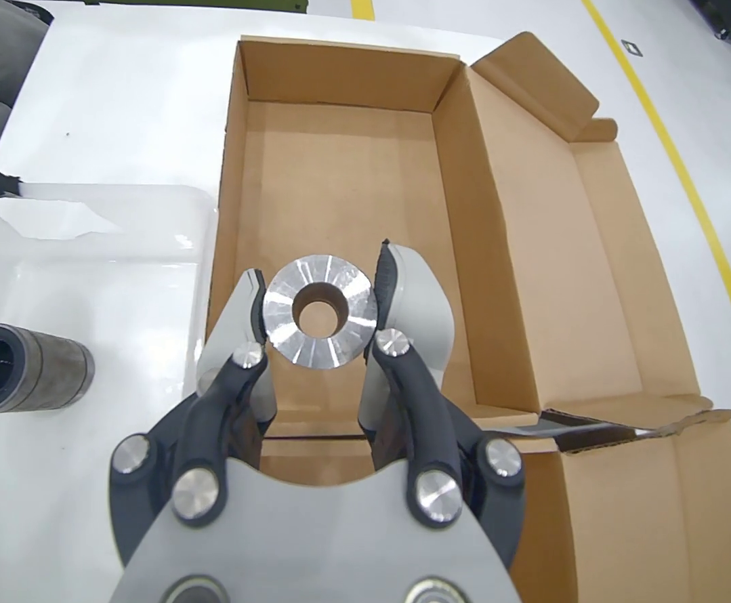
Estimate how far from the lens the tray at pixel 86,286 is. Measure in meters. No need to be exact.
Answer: 0.24
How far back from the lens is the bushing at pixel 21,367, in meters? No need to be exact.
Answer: 0.16
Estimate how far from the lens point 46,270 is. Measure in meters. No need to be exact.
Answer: 0.24
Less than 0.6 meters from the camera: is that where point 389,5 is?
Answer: no
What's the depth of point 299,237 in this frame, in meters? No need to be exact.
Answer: 0.29
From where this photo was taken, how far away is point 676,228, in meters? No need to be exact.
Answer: 1.30
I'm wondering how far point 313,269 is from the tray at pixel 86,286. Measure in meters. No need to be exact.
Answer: 0.25
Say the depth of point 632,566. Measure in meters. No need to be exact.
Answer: 0.24
